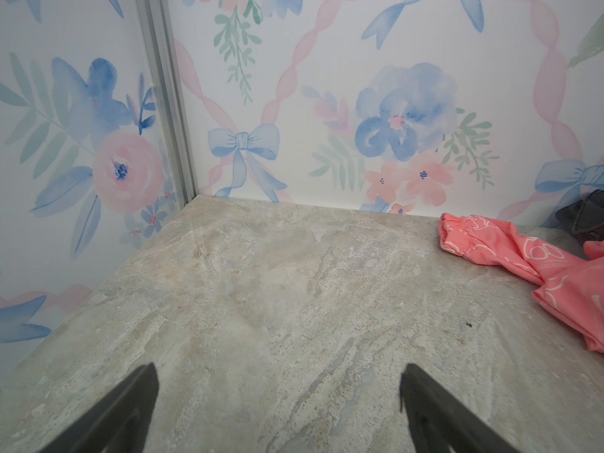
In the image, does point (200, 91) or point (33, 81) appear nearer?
point (33, 81)

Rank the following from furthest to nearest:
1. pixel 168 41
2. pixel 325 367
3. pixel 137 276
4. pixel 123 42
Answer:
pixel 168 41 → pixel 123 42 → pixel 137 276 → pixel 325 367

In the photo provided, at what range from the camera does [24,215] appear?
0.798 ft

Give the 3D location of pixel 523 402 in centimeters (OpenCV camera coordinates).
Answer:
(17.4, 13.0, 21.5)

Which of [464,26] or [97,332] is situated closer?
[97,332]

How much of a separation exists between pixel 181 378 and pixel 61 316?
219 millimetres

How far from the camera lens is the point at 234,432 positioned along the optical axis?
0.578 ft

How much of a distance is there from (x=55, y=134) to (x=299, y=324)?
34.1cm

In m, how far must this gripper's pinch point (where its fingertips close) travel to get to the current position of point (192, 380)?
0.155

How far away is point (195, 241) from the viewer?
1.198ft

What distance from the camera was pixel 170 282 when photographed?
0.965 feet

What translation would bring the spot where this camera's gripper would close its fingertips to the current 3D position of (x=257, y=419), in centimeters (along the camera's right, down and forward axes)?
(-2.4, 8.2, 9.3)

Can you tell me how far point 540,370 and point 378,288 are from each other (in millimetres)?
144

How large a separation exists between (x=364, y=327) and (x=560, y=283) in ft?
0.680

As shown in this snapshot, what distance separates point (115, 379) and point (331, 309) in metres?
0.208

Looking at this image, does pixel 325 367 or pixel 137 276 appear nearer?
pixel 325 367

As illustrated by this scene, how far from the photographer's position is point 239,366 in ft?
0.711

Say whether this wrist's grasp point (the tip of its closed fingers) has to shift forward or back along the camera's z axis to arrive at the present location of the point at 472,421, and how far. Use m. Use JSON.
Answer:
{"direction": "back", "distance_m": 0.024}

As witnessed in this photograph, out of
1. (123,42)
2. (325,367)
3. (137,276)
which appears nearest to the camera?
(325,367)

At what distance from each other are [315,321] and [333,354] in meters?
0.037

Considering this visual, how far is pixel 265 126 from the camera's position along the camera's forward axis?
46.1cm

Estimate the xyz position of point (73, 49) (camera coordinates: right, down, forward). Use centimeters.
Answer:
(-27.2, -19.8, 28.1)

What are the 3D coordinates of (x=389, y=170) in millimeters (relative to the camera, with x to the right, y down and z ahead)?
(153, -92, 472)

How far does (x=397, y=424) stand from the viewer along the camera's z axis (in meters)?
0.192

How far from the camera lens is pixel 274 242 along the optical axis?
37.4 centimetres

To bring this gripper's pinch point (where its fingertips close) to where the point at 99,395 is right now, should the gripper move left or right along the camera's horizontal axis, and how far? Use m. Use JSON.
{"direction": "left", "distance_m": 0.154}

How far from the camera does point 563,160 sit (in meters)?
0.436
